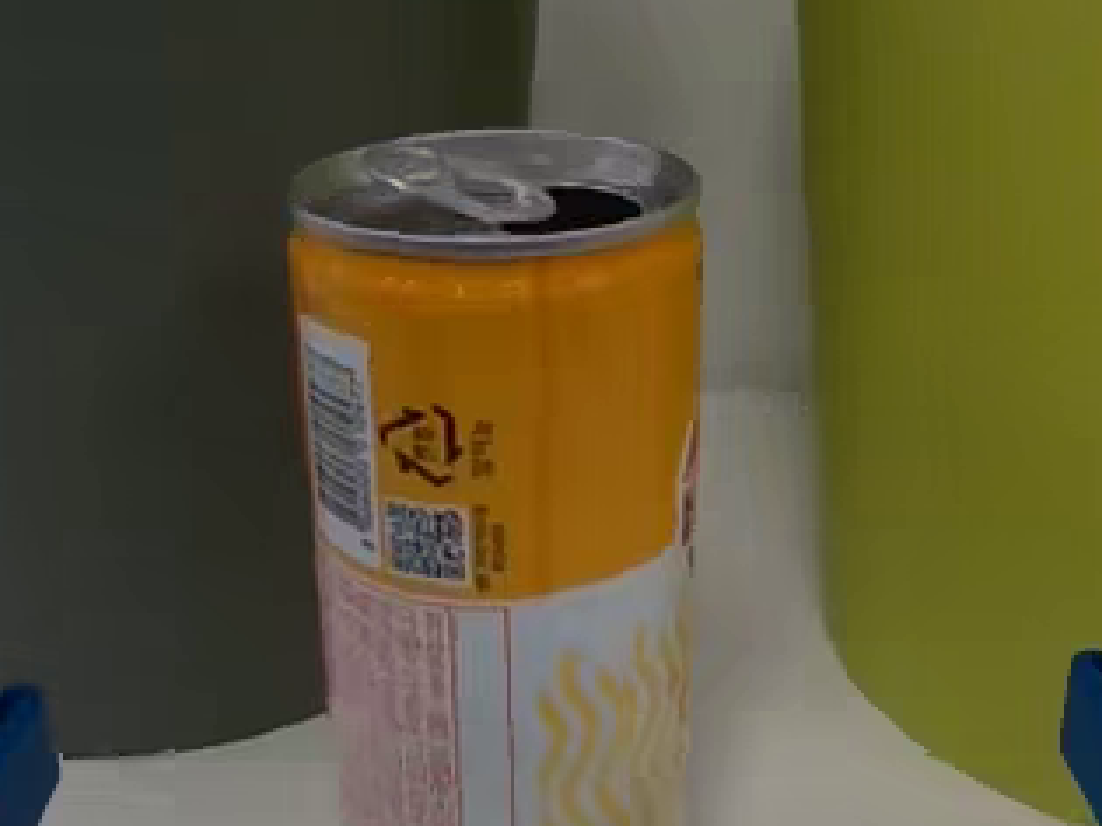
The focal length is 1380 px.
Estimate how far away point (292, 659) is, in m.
0.280
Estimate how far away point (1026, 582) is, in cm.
24.5
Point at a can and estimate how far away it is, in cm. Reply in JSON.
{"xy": [505, 603], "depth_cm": 16.8}
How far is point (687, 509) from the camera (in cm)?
18.3
